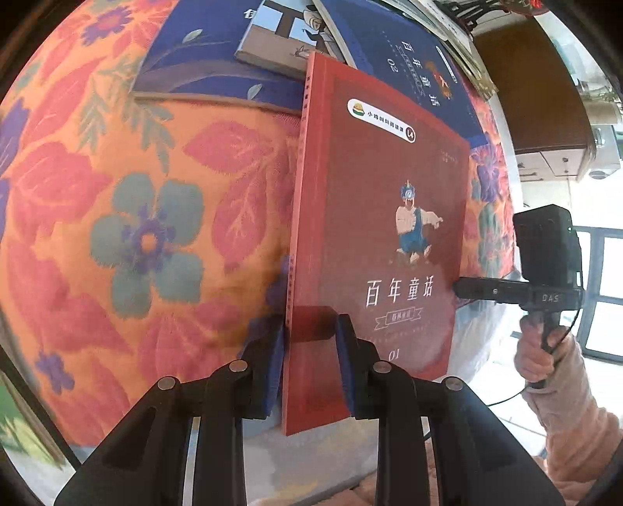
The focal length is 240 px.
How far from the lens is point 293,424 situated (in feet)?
0.367

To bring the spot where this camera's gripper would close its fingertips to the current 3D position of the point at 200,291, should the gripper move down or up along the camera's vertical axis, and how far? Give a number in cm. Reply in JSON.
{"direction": "up", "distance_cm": 2.0}

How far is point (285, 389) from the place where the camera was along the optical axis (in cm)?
11.0

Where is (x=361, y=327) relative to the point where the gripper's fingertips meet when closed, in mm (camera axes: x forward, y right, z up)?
(0, 31, -4)

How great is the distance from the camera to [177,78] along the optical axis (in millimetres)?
82

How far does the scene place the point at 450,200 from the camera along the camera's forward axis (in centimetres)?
16.0

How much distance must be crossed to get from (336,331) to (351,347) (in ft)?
0.078

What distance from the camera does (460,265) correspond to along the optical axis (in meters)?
0.196

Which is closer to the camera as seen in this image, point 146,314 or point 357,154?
point 146,314

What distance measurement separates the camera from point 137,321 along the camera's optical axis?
0.289 feet

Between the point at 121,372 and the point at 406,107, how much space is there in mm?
229

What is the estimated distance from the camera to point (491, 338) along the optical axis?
11.06 inches

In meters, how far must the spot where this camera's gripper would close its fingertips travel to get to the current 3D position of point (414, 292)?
0.076

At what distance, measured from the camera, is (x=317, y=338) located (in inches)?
4.59

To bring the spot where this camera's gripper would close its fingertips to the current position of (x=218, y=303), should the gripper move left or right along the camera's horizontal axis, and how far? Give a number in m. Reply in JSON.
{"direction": "left", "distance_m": 0.042}

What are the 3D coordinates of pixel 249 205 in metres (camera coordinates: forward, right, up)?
(0.109, -0.028, 0.026)

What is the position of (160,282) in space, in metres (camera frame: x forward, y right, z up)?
(0.093, -0.067, -0.010)

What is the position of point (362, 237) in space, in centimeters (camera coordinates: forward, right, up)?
(12.2, 2.8, 1.1)

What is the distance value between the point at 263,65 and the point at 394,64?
107mm

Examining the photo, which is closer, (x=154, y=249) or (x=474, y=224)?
(x=154, y=249)

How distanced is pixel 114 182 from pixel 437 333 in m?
0.240

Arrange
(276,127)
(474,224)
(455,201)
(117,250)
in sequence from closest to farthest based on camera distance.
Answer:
1. (117,250)
2. (276,127)
3. (455,201)
4. (474,224)

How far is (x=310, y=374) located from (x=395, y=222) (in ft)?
0.318

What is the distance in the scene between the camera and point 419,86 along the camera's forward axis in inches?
5.77

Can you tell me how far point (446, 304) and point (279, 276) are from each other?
0.469ft

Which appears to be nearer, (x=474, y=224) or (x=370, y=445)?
(x=370, y=445)

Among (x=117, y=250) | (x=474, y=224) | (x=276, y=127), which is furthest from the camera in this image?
(x=474, y=224)
